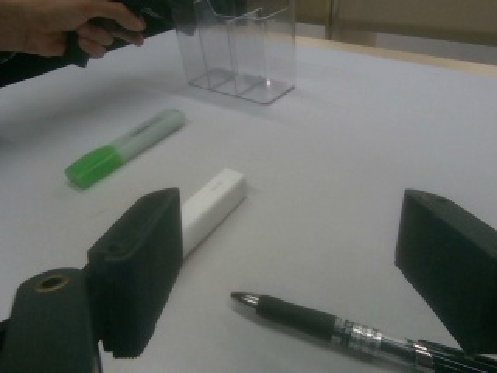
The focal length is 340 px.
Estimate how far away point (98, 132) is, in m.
0.340
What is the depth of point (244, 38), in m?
0.323
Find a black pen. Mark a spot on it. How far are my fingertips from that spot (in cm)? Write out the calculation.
Where the fingertips would meet: at (285, 206), depth ≈ 11.2 cm
Black pen: at (423, 355), depth ≈ 14.6 cm
Ahead = object depth - fingertip depth = 14.6 - 11.2 = 3.4 cm
Right of the fingertips ≈ 6.3 cm
Down from the fingertips ≈ 6.7 cm
Distance = √(ahead² + right² + down²) = √(3.4² + 6.3² + 6.7²) = 9.8 cm
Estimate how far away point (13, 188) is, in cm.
27.8
